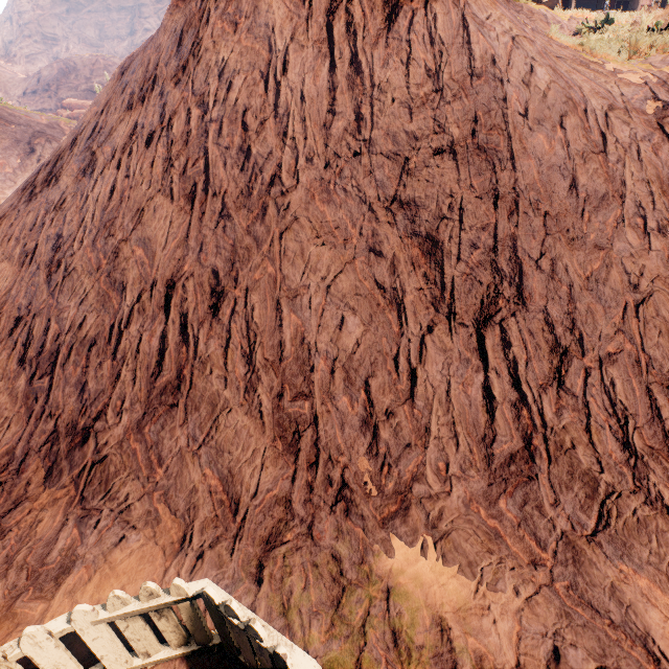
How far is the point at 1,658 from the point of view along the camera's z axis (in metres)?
2.18

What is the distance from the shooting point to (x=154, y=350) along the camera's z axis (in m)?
4.68

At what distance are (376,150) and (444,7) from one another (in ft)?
6.46

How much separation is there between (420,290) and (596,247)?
207cm

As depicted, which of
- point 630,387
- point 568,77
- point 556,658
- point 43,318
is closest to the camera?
point 556,658

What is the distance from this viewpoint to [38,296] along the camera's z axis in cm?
602

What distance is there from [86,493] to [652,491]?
6.30m

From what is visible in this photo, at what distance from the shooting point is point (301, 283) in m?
4.34

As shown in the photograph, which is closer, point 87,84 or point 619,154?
point 619,154

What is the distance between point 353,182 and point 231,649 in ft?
16.3

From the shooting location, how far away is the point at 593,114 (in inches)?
167

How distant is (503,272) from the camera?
4000 mm

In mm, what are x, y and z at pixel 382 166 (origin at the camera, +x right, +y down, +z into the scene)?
(615, -2171, 4328)

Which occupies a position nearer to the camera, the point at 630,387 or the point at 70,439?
the point at 630,387

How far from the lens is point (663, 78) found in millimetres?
4828

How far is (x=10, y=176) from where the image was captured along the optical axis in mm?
21172

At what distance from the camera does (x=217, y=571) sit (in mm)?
3350

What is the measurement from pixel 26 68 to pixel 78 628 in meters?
94.3

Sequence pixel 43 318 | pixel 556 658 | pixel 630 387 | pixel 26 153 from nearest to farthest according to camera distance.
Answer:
pixel 556 658
pixel 630 387
pixel 43 318
pixel 26 153

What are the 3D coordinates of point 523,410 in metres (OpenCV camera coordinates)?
(2.09, 0.84, 3.70)

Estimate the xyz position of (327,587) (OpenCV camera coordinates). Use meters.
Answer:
(-0.06, 2.42, 3.20)

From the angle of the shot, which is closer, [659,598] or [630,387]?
[659,598]

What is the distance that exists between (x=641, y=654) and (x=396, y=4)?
23.8 feet
